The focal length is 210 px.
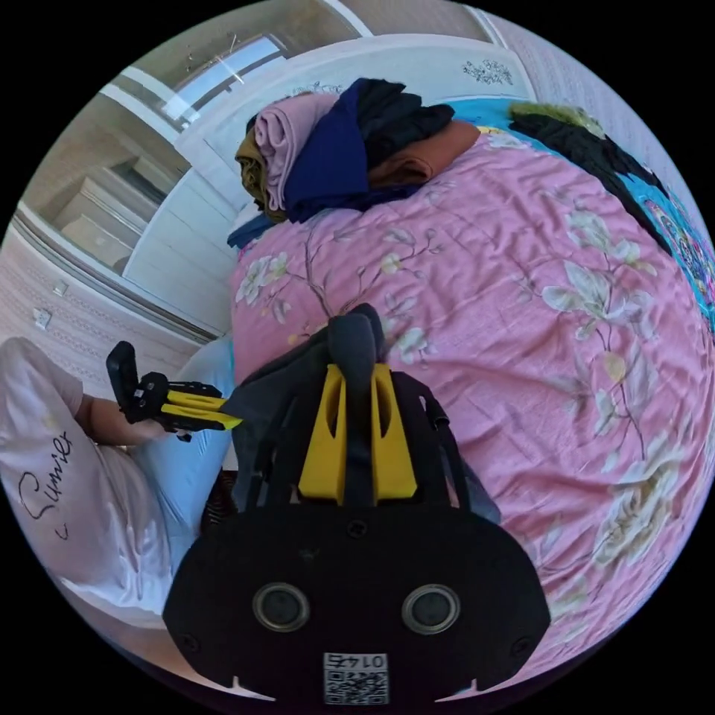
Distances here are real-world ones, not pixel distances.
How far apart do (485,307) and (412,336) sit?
0.247ft

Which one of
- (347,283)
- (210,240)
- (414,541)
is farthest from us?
(210,240)

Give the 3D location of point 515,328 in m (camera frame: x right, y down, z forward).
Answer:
(0.139, -0.032, 0.154)

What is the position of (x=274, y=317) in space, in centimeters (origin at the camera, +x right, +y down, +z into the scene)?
(-12.4, -7.0, 28.8)

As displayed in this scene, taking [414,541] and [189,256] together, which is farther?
[189,256]

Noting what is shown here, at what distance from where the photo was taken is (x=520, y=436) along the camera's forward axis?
13.1cm

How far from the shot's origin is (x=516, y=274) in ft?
0.537

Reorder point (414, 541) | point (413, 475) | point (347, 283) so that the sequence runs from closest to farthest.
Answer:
point (414, 541), point (413, 475), point (347, 283)

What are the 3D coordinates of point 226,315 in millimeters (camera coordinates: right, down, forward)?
(-934, -350, 1271)

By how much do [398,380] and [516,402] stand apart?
116 mm

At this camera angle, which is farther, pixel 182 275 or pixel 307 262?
pixel 182 275

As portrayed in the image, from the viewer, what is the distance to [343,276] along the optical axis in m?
0.247

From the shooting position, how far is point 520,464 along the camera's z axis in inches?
4.89

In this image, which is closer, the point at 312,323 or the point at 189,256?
the point at 312,323

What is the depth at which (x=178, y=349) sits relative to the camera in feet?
3.785

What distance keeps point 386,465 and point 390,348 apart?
140 mm

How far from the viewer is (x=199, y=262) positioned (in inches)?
34.28

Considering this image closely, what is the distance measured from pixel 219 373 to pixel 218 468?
0.659 feet

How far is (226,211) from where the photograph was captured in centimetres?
71.8

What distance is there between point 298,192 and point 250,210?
0.364 metres

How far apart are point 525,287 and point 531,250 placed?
0.055 m

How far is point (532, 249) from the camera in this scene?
0.159 metres

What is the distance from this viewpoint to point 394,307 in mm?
205
